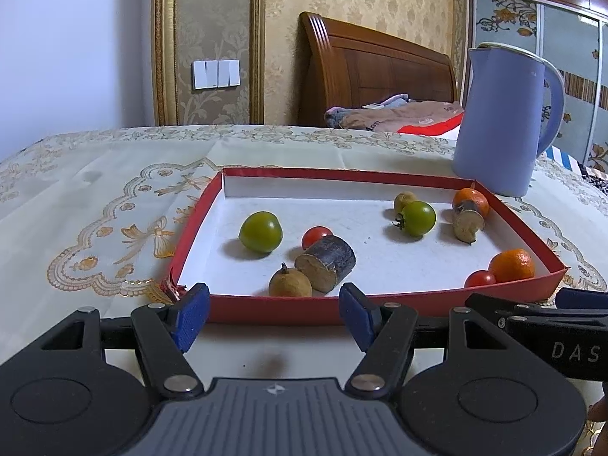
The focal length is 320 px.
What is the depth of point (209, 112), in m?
1.006
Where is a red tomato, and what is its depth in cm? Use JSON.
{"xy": [480, 278], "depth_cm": 20.4}
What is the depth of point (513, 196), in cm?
40.7
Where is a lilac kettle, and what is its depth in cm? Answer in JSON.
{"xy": [499, 143], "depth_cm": 39.3}
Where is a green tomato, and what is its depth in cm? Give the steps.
Pixel: (260, 232)
Edges: (247, 247), (276, 217)
Span in the image = √((276 - 247)² + (247 - 217)²) = 42 px
Actual span ≈ 3.5 cm
Depth = focal length · actual span / span in the image = 320 · 3.5 / 42 = 26.7 cm
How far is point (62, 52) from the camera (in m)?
0.673
